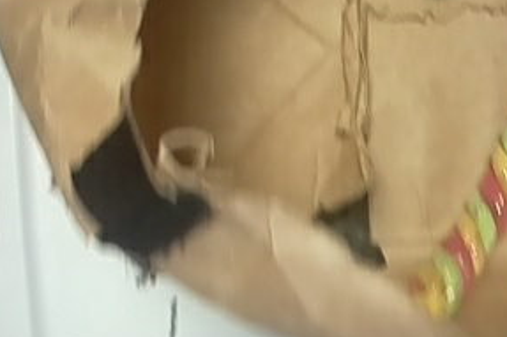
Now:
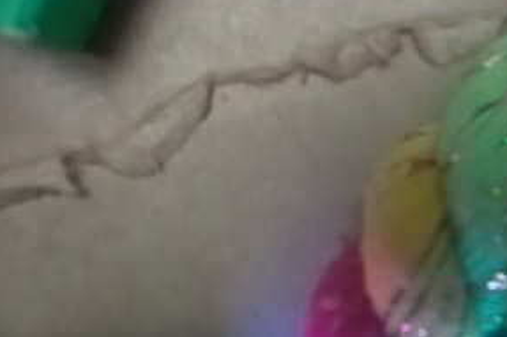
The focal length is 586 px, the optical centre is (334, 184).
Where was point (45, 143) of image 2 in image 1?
[420, 9]
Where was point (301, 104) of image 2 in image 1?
[482, 18]
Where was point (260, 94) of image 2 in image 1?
[473, 13]
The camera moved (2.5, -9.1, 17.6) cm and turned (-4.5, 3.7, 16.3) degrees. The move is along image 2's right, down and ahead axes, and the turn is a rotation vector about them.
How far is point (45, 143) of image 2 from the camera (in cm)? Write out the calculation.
Same point in image 1: (420, 9)
Lens distortion: too large to triangulate
Estimated depth ≈ 5.7 cm
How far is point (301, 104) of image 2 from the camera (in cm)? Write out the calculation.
Same point in image 1: (482, 18)
Lens distortion: small
Without the rotation = (482, 18) rotated by (4.5, -3.7, -16.3) degrees = (387, -61)
Shift in y = -61 - 104 = -165 px
Pixels from centre = -61 - 184 = -245 px
Depth = (focal length × move down - pixels from centre × move ahead) / shift = (586 × (-9.1) - (-245) × 17.6) / (-165) = (-5332.6 - (-4312)) / (-165) = -1020.6 / (-165) = 6.2 cm
